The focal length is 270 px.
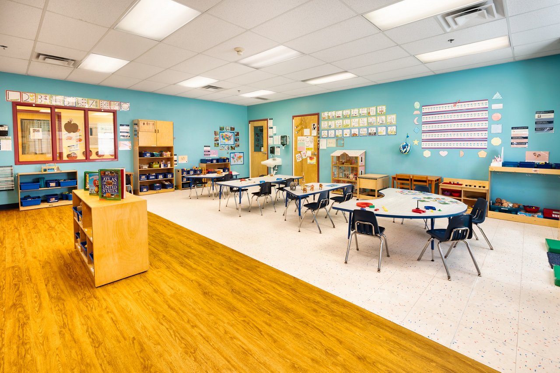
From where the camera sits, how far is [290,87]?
7.83 metres

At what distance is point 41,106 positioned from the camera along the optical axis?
6.64 m

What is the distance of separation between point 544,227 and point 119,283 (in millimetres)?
6872

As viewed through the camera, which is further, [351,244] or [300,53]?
[300,53]

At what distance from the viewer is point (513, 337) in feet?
7.06

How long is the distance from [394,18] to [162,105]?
7.35 meters

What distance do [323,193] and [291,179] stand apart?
2168 millimetres

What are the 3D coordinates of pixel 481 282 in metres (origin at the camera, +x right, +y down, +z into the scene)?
(2.20, 1.05, 3.00)

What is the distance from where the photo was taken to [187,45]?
15.1 feet

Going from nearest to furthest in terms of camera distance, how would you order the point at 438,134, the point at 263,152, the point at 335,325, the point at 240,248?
the point at 335,325, the point at 240,248, the point at 438,134, the point at 263,152

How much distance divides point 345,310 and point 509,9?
416 cm

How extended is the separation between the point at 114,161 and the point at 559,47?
10.2 m

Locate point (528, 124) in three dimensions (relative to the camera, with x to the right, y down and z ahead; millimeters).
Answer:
(4875, -1218, 5387)

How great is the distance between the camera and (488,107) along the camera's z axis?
19.0 feet

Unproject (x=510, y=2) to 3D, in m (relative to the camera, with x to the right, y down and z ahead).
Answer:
(2.77, -2.21, 3.30)

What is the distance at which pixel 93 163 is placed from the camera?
752 cm

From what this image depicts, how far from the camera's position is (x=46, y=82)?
6656mm

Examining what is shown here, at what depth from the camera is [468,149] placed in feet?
20.1

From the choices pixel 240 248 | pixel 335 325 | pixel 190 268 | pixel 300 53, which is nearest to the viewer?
pixel 335 325

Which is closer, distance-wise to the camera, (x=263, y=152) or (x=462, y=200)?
(x=462, y=200)

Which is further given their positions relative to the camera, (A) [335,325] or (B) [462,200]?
(B) [462,200]

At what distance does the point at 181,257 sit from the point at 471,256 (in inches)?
141

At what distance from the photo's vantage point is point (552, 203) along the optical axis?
17.3 feet
